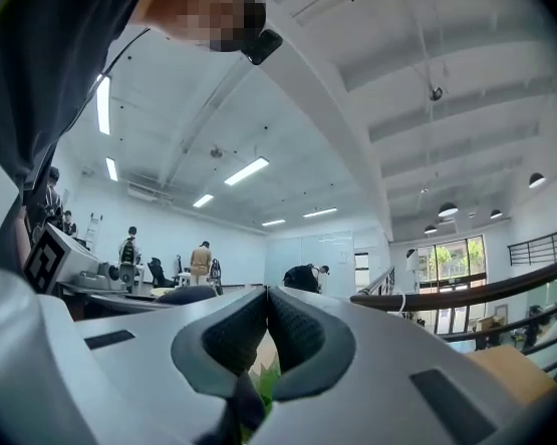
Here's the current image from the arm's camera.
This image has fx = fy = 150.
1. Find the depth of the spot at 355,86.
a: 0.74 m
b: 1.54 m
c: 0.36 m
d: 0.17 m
b: 1.54 m
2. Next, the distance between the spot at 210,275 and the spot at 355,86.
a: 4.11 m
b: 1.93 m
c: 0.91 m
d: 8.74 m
a: 4.11 m
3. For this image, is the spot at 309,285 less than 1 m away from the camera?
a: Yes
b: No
b: No
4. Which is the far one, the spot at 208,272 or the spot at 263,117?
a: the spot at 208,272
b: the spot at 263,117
a: the spot at 208,272
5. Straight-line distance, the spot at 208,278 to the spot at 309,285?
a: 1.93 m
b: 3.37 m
a: 1.93 m
